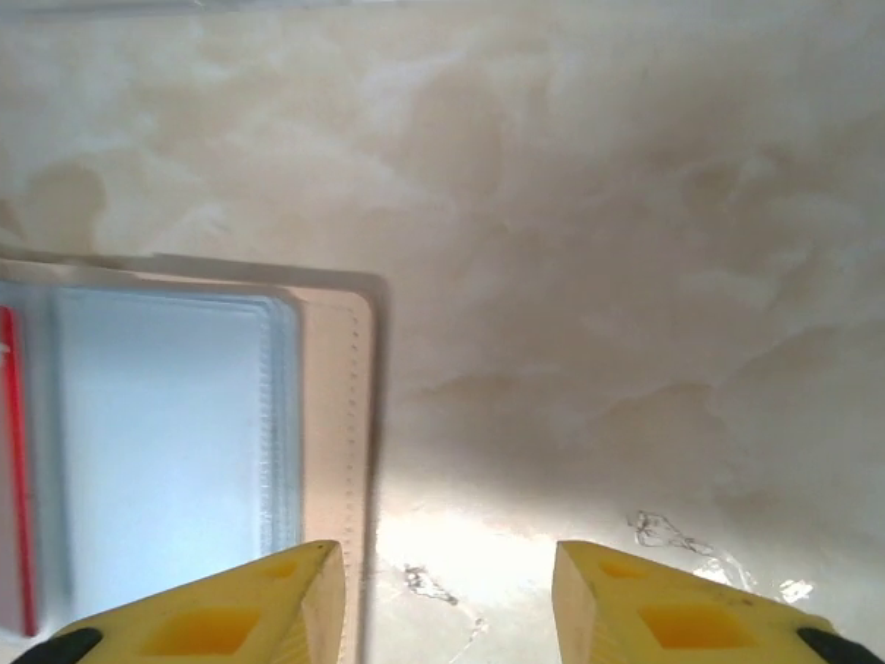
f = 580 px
1. What's the distance from my viewpoint to the red card at (5, 534)?
6.0 inches
2. Gripper aimed at the red card at (5, 534), within 2 inches? (yes/no)
no
